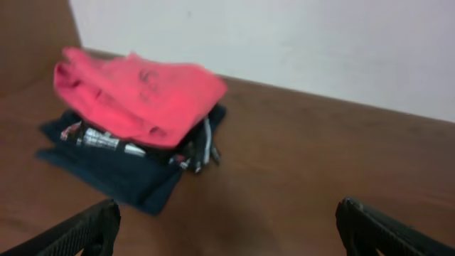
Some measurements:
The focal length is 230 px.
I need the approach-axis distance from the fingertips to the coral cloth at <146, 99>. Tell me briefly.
About 25.5 centimetres.
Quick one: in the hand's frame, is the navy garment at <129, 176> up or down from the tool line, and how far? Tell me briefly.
Move the gripper 15.4 centimetres down.
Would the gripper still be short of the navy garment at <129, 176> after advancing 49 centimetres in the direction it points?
no
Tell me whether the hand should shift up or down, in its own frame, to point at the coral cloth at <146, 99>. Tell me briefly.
Go down.
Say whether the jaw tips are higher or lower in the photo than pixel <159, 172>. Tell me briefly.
In the photo, the jaw tips appear lower than pixel <159, 172>.
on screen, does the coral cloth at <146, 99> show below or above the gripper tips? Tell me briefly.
In the camera image, the coral cloth at <146, 99> is above the gripper tips.
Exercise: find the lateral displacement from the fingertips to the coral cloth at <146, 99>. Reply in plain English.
12.4 centimetres left to line up with the coral cloth at <146, 99>.
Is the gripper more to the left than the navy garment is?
no
